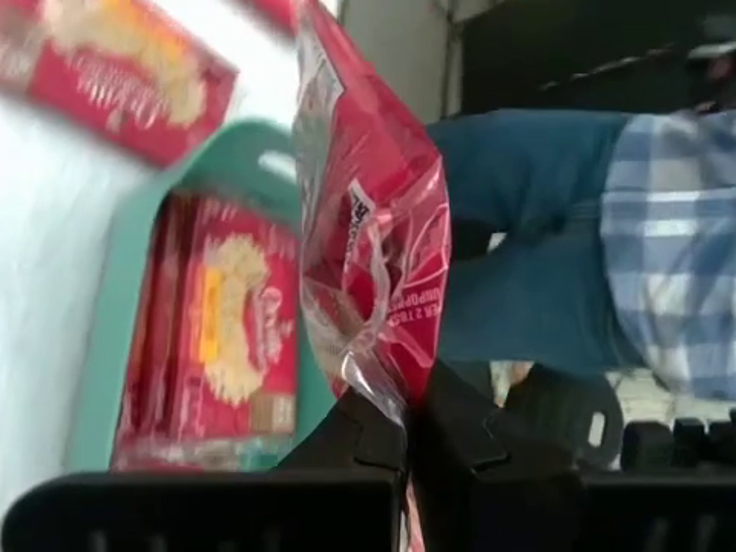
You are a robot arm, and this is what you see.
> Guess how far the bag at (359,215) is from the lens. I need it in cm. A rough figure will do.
It's about 9 cm away.
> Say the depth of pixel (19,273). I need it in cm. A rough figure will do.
Around 28 cm.
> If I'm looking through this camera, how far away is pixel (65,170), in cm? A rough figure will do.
30 cm.
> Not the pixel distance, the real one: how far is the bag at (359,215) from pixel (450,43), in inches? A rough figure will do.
About 110 in.
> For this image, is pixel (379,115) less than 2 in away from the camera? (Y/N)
N
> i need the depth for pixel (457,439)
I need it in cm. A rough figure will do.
I'd estimate 7 cm.
